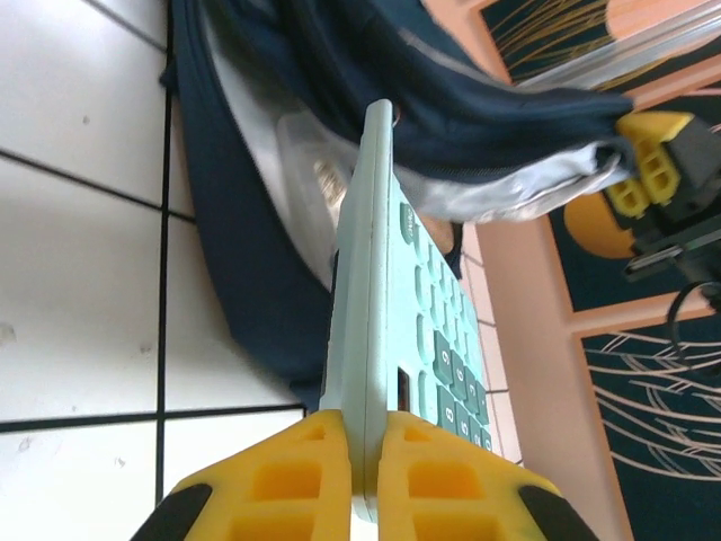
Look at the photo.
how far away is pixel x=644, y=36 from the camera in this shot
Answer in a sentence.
Pixel x=644, y=36 sits about 29.1 inches away.
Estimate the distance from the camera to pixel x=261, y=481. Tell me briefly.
2.8 inches.
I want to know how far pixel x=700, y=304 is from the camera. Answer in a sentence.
That's 25.6 inches.
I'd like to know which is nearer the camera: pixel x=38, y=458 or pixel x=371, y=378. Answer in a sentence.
That would be pixel x=371, y=378.
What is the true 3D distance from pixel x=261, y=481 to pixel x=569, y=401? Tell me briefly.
Best guess: 29.3 inches.
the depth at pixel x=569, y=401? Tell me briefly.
Close to 27.7 inches.
